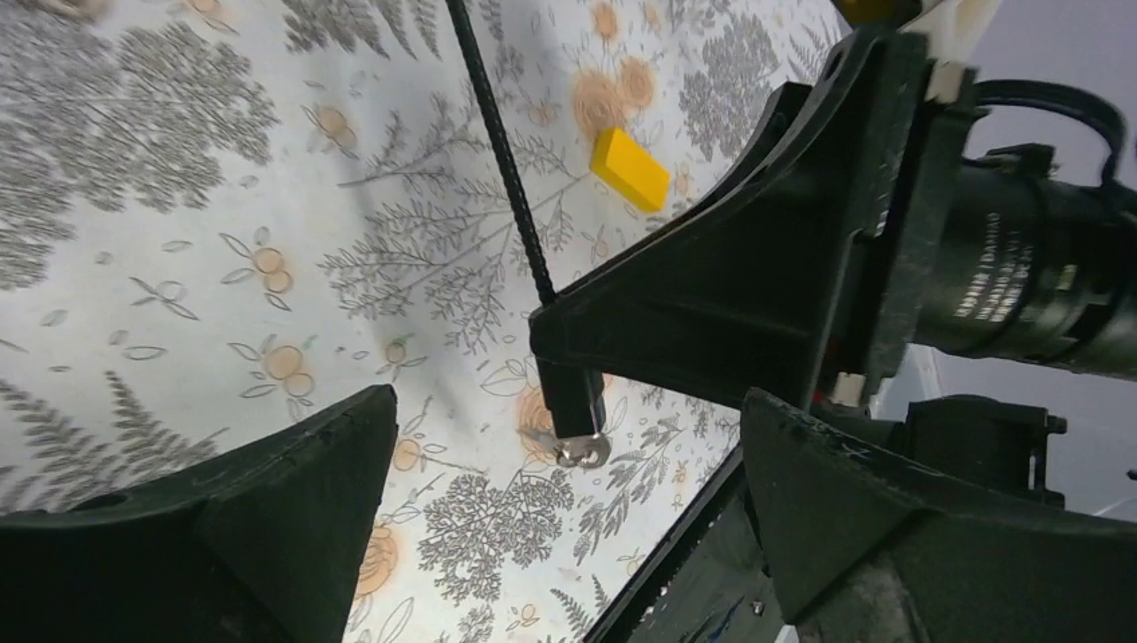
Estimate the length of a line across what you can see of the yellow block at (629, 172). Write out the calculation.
True span ≈ 2.8 cm
Opposite edges: (616, 189), (646, 152)
Span in the image = √((646 − 616)² + (189 − 152)²) = 48 px
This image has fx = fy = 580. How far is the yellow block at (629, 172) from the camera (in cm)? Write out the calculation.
Distance = focal length × true span ÷ span in the image = 580 × 2.8 ÷ 48 = 33.8 cm
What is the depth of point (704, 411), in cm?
37.3
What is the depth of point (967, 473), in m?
0.35
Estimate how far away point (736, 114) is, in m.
0.42
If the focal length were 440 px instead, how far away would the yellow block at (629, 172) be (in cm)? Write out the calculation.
Distance = focal length × true span ÷ span in the image = 440 × 2.8 ÷ 48 = 25.7 cm
